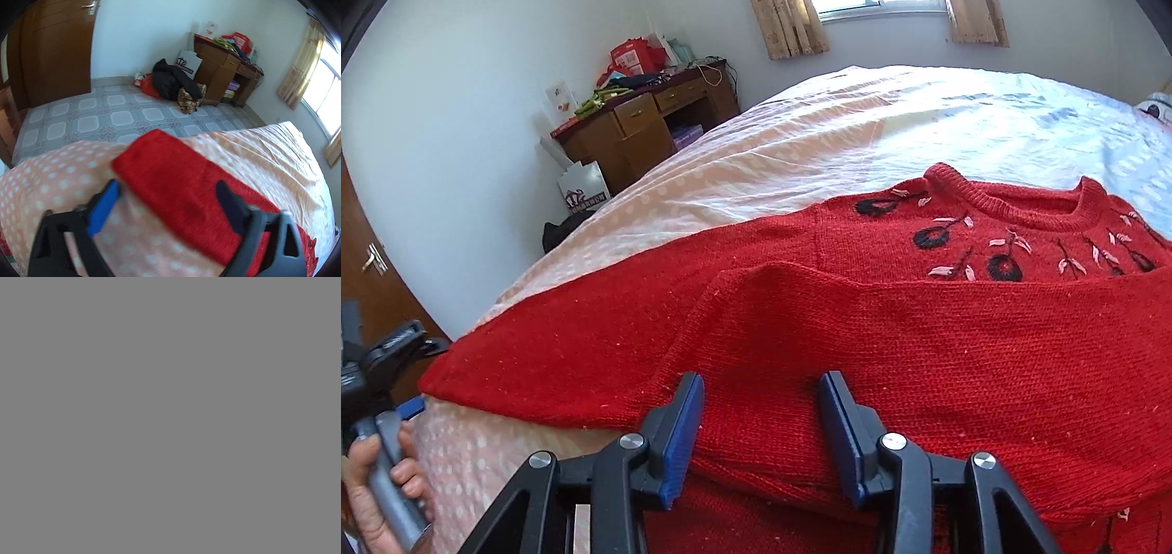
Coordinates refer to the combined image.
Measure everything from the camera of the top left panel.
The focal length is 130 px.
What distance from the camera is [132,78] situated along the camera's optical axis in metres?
1.375

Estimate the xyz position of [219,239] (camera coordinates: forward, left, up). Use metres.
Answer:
(0.090, -0.049, -0.086)

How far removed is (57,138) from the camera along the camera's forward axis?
2.370 feet

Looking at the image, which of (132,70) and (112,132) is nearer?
(112,132)

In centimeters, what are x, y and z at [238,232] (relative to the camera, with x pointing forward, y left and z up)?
(5.9, -4.4, -5.3)

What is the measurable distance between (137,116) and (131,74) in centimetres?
68.8

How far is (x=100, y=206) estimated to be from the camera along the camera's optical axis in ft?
0.229

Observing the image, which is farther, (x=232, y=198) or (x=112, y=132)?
(x=112, y=132)

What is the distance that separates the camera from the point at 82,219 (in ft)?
0.173

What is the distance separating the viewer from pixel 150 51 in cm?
120.3

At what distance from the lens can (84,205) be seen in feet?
0.212

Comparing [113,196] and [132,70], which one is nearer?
[113,196]

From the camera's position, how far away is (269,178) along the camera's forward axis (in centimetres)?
16.8

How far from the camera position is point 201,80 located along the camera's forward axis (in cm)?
132.8

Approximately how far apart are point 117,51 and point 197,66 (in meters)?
0.914

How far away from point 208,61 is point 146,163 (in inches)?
58.71

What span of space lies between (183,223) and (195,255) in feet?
0.111
